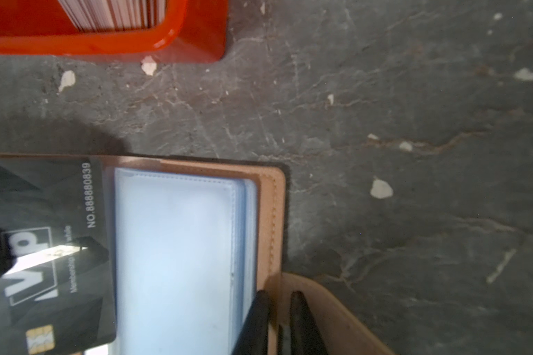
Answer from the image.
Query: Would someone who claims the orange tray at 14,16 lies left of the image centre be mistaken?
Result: no
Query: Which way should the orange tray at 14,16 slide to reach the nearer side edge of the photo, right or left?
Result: left
